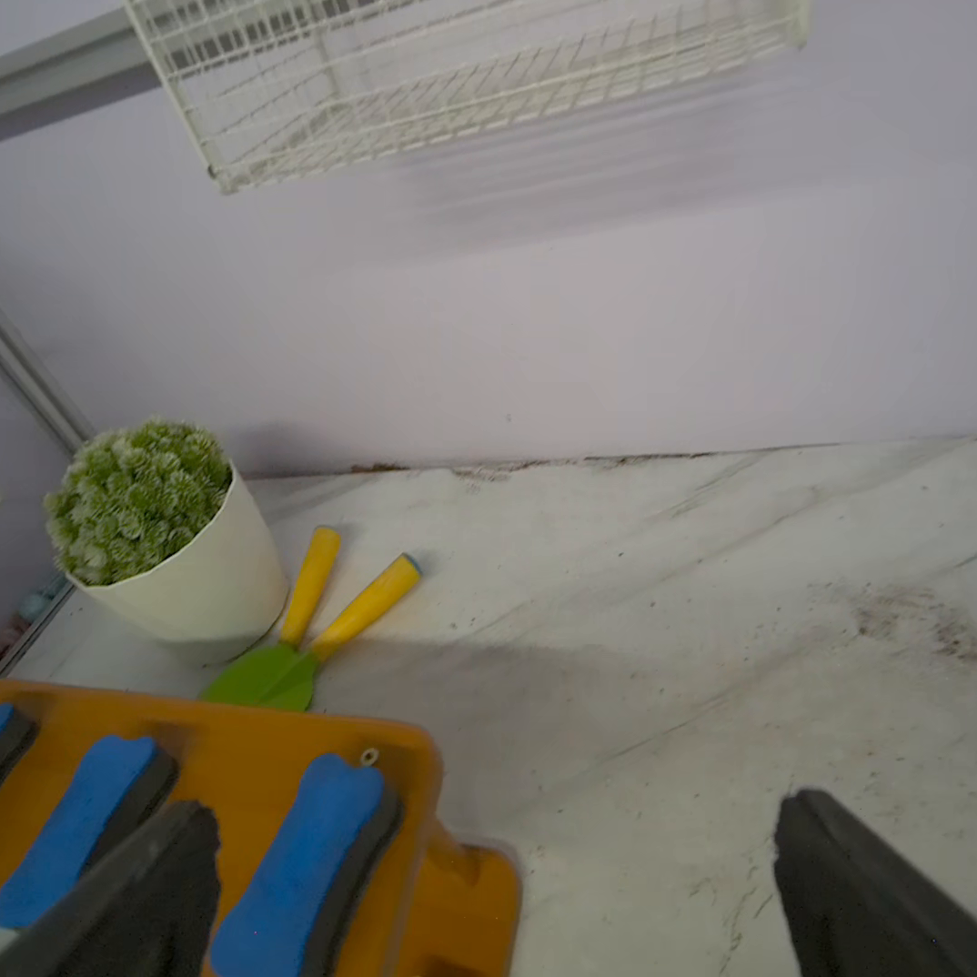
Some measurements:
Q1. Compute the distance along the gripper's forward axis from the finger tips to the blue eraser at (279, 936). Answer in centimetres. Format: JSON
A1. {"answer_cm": 5.4}

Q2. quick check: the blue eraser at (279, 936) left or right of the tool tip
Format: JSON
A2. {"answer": "left"}

